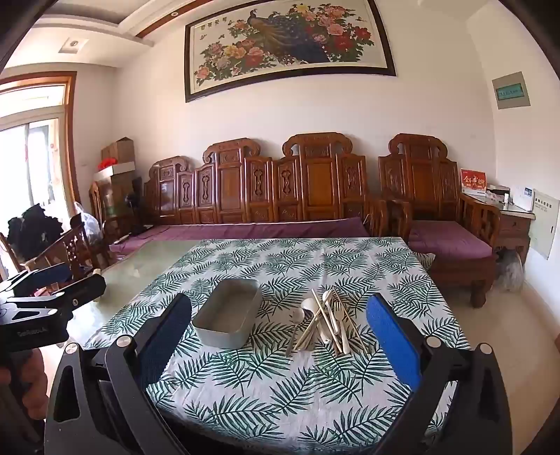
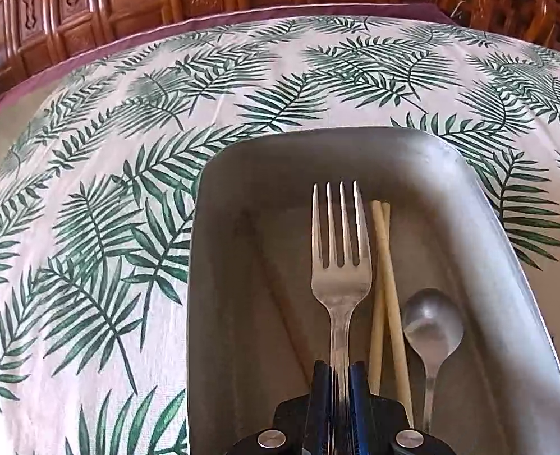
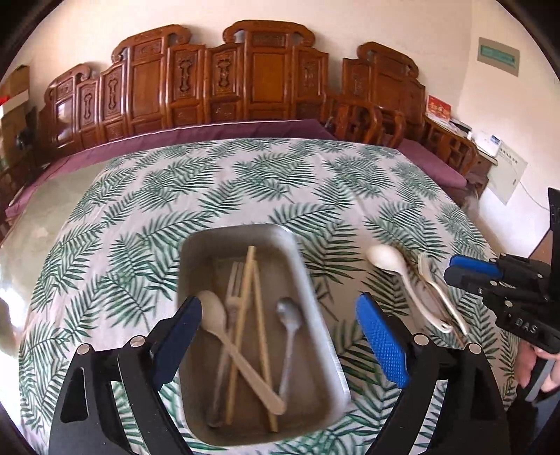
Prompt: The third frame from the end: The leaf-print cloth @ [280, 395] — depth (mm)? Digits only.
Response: 301

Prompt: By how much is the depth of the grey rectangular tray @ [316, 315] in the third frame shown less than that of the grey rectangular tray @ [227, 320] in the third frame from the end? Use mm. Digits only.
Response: 333

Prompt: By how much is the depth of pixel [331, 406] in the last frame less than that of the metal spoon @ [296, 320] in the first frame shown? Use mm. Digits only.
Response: 339

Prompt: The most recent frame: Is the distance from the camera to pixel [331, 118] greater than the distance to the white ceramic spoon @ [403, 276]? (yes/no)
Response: yes

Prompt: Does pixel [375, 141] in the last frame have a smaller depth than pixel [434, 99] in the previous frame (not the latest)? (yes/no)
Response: no

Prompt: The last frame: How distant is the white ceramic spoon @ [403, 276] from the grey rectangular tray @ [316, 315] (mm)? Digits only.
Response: 154

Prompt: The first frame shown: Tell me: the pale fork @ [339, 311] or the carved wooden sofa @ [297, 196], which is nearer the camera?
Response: pale fork

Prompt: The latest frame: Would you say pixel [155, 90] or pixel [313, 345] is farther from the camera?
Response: pixel [155, 90]

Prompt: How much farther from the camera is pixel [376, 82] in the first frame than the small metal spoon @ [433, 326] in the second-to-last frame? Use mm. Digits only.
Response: 1073

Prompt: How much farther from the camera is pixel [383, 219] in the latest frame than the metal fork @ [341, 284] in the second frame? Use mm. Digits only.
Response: 217

